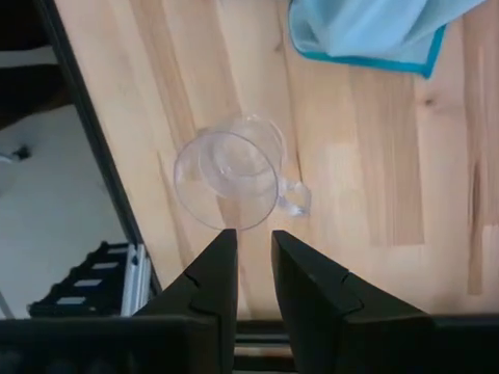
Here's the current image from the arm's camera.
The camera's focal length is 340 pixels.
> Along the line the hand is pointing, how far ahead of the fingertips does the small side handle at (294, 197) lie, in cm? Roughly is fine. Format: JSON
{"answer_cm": 19}
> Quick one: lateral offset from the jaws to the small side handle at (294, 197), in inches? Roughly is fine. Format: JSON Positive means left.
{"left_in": -2}
